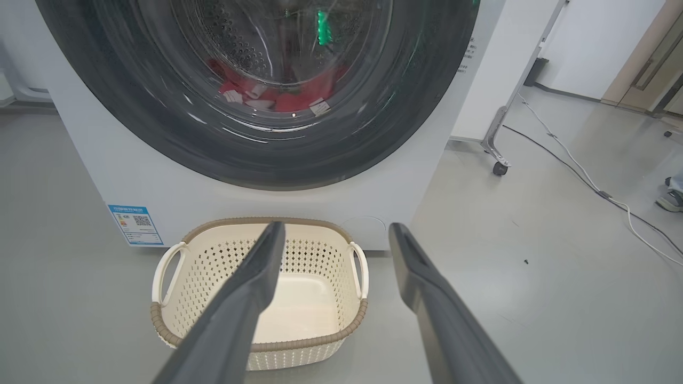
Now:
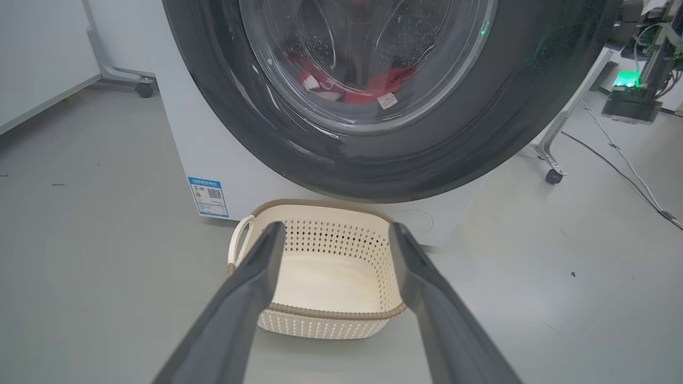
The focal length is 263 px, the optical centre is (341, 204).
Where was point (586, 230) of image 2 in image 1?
[533, 217]
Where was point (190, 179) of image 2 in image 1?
[111, 207]
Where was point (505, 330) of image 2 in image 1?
hidden
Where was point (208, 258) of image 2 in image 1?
[142, 294]
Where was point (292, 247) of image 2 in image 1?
hidden
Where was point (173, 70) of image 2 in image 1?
[70, 87]
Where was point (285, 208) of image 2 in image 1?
[223, 229]
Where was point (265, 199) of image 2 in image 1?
[199, 222]
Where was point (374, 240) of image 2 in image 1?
[327, 252]
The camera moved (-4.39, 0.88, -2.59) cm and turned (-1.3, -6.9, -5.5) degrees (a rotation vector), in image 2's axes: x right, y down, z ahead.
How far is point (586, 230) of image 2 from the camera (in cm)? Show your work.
Match in image 1: (533, 217)
Lens distortion: too large to triangulate
Depth ≈ 82.1 cm
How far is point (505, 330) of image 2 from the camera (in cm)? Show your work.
Match in image 1: hidden, so can't triangulate
Depth ≈ 52.6 cm
